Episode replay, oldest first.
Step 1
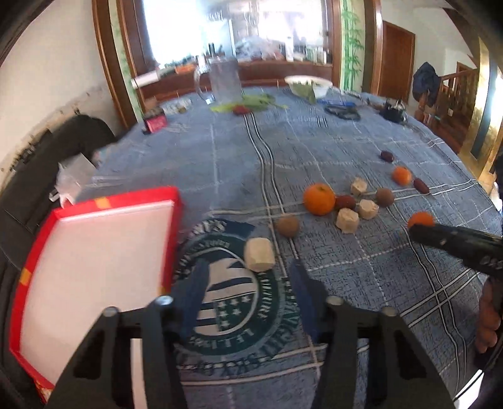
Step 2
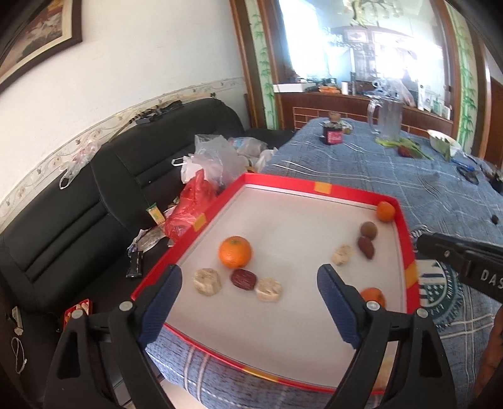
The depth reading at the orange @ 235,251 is 185 millimetres.
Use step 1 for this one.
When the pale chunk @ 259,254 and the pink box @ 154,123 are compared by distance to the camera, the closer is the pale chunk.
